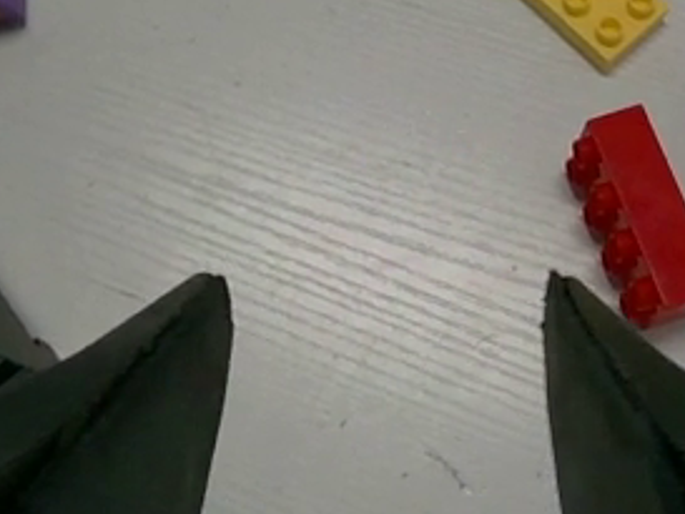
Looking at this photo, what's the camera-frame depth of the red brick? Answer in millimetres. 296
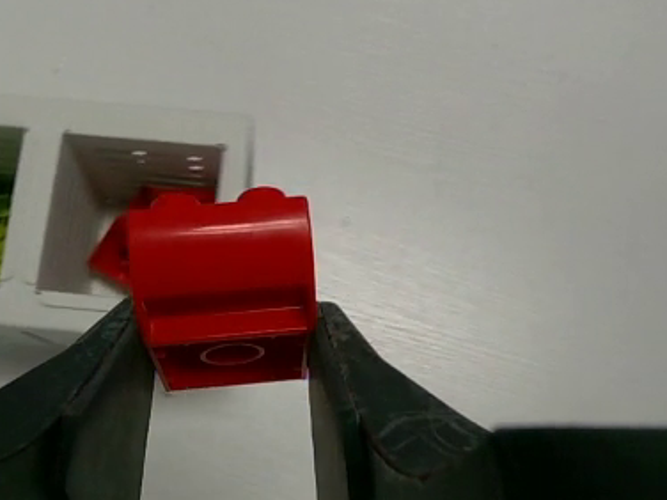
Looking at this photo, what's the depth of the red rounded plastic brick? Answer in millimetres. 123
